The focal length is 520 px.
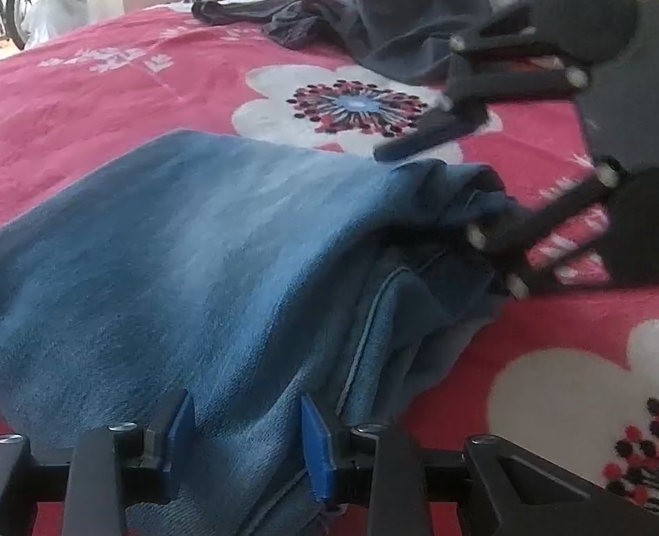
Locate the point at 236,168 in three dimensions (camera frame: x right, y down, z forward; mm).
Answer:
(-49, -54, 273)

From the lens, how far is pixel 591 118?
0.572ft

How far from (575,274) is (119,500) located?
0.18 m

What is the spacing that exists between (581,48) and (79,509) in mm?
211

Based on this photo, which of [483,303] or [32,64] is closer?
[483,303]

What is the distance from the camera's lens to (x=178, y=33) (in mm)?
609

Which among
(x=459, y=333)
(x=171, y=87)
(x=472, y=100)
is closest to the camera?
(x=472, y=100)

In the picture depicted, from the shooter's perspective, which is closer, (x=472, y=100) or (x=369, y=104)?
(x=472, y=100)

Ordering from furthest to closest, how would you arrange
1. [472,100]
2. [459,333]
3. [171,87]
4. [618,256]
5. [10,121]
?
[171,87] > [10,121] > [459,333] > [472,100] > [618,256]

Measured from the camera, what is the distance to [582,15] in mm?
171

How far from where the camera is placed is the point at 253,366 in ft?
0.53

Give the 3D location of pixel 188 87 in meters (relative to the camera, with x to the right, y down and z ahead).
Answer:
(-0.137, -0.183, 0.490)

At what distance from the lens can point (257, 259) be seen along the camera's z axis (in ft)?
0.66

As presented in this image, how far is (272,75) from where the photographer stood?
518mm

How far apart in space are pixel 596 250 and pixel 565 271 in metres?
0.02

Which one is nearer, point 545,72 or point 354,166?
point 545,72

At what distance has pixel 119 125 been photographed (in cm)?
42.3

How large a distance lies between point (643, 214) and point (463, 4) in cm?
55.8

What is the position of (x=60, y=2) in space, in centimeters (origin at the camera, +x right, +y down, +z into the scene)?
(-96.0, -101.3, 157.8)

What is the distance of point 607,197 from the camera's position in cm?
17.4

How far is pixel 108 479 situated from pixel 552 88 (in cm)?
19.5

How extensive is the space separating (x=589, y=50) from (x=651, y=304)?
0.19 m

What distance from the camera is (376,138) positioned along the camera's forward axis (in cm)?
41.6
